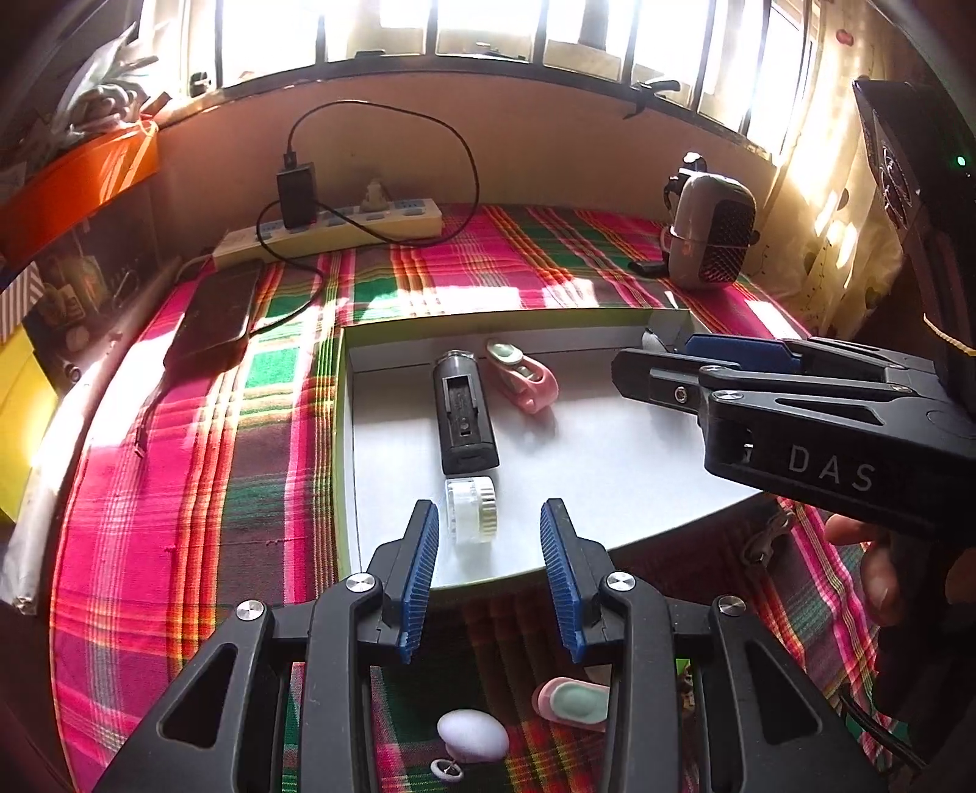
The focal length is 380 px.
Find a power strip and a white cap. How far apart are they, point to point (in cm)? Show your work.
Power strip: pixel (415, 218), depth ~ 34.9 cm
White cap: pixel (473, 516), depth ~ 13.8 cm
Offset across the image ~ 25.2 cm
Depth offset = 34.9 - 13.8 = 21.1 cm
Total distance = sqrt(offset across the image**2 + depth offset**2) = sqrt(25.2**2 + 21.1**2) = 32.9 cm
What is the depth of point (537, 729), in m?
0.105
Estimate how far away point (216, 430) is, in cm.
18.2
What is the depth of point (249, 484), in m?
0.163
